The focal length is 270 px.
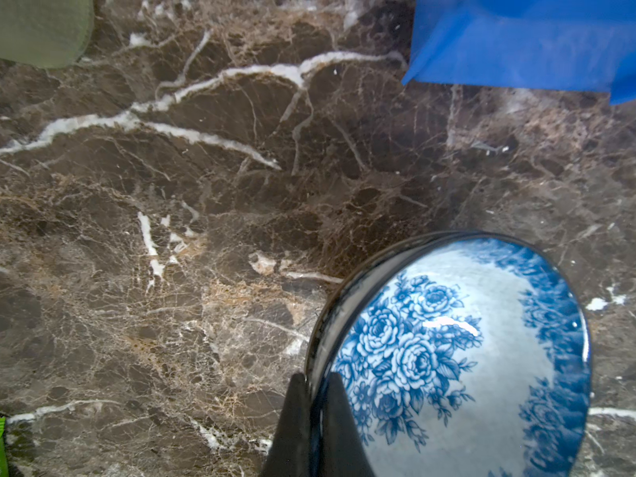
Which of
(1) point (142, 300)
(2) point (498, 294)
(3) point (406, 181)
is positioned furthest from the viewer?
(1) point (142, 300)

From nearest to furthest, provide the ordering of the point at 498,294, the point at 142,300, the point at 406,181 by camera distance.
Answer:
the point at 498,294
the point at 406,181
the point at 142,300

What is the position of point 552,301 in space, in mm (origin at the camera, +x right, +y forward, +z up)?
(95, 110, -24)

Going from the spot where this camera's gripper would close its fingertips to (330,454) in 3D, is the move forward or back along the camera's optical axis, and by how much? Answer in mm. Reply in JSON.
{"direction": "back", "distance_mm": 32}

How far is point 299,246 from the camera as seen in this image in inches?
6.43

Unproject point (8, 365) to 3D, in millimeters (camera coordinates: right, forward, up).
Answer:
(-223, 188, -86)

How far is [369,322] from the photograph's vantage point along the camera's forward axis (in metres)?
0.131

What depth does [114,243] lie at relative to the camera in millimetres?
168

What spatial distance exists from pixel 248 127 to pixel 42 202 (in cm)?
13.9

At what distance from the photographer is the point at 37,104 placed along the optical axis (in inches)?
6.08

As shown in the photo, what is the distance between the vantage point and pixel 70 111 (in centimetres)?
15.4

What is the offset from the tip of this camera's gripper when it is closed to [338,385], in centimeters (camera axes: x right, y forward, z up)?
(0.9, -0.9, 0.7)

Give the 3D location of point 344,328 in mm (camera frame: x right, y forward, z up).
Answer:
(8, 79, -25)

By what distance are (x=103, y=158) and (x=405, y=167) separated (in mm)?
179

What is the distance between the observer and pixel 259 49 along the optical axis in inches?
5.68

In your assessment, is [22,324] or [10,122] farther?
[22,324]

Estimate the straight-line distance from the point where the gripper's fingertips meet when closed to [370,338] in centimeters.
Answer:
4.9

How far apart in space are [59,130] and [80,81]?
0.030 metres

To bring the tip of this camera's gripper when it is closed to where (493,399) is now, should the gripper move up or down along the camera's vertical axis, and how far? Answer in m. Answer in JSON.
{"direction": "down", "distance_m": 0.022}

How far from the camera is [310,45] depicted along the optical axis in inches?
5.63

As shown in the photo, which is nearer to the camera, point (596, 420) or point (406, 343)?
point (406, 343)

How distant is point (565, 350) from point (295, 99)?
0.167 metres

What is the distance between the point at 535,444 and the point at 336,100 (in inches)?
7.05

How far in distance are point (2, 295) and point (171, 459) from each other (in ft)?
0.524

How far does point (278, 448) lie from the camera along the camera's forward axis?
0.206 ft

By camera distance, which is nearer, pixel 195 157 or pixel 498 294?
pixel 498 294

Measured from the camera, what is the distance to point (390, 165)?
0.153m
